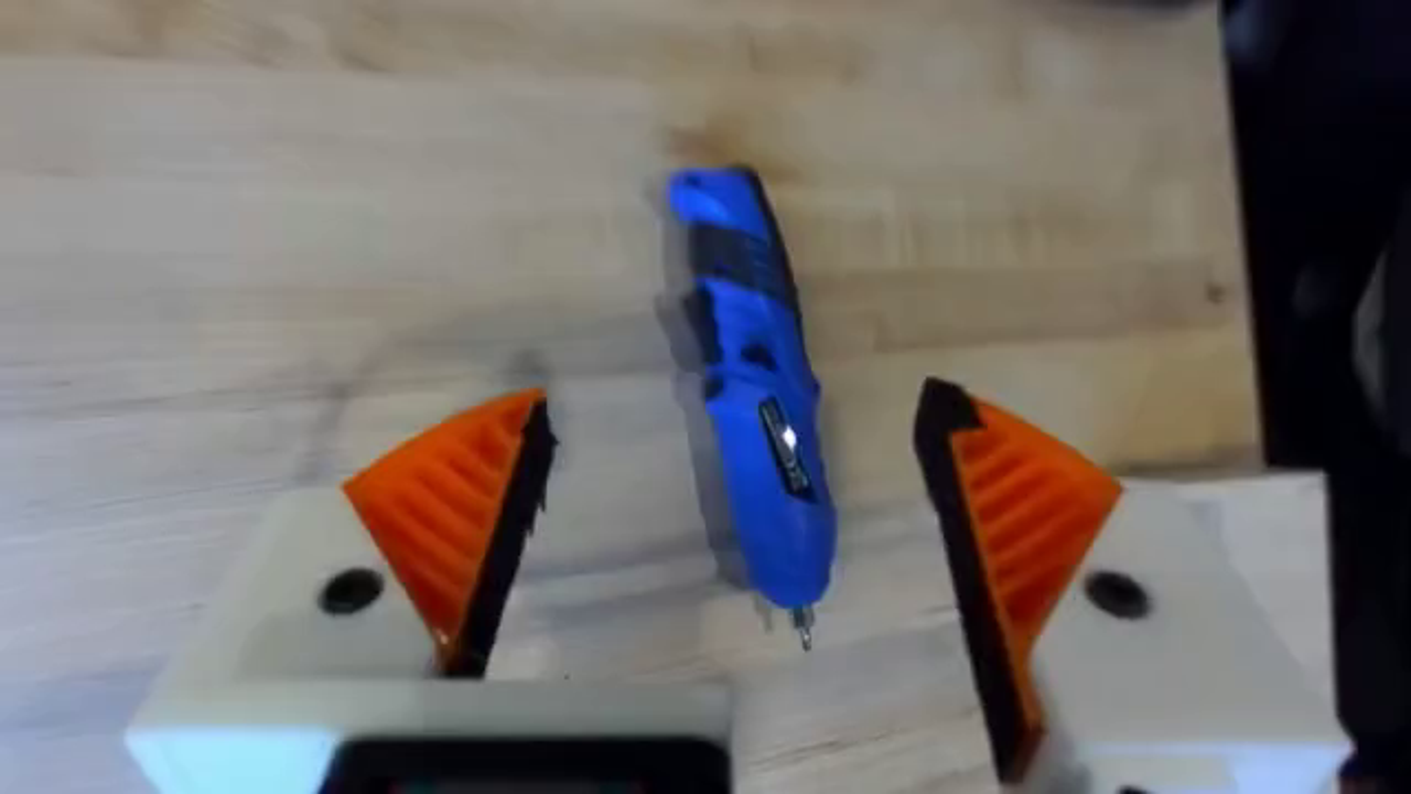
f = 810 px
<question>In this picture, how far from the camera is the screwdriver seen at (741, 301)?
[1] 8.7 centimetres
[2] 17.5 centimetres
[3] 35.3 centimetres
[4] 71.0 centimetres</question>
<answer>3</answer>
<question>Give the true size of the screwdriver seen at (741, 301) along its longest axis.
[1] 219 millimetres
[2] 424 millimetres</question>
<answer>1</answer>
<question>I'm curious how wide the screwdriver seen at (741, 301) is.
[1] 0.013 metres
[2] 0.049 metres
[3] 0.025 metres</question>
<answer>2</answer>
